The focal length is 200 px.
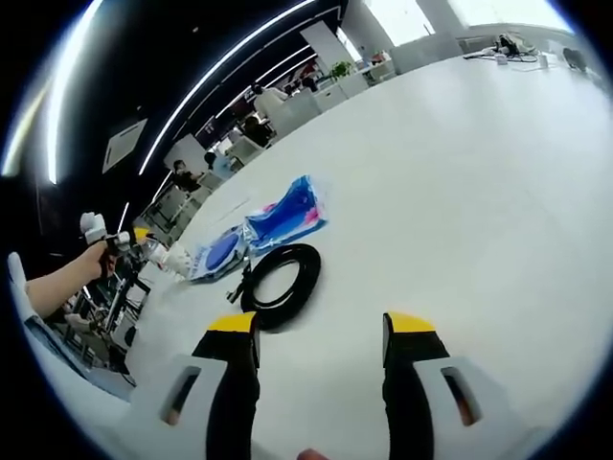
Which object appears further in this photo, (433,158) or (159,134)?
(159,134)

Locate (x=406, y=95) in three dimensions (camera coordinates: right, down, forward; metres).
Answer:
(0.249, -0.358, 0.437)

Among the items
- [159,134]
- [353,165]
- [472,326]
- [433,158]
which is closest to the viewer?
[472,326]

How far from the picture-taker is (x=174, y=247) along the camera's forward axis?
392 millimetres

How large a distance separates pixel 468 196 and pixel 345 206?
0.146 metres

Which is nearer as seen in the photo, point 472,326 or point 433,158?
point 472,326

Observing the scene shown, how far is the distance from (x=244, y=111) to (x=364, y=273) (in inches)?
145.07

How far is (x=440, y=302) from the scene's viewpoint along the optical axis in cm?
11.0

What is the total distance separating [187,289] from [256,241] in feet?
0.844

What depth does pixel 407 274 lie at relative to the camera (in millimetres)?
140

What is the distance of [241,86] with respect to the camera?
14.296ft

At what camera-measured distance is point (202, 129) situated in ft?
10.061

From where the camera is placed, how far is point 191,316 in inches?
11.47

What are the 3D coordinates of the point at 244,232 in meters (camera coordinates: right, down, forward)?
(-0.114, 0.013, 0.307)

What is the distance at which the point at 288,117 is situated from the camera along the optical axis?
1480 mm

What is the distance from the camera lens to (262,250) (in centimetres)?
28.6

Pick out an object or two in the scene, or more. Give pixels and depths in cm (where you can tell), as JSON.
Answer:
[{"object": "packet", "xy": [273, 223], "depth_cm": 30.3}, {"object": "jar", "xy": [172, 253], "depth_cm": 38.5}, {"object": "cable coil", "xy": [278, 286]}]

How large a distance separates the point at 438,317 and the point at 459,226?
0.077 meters
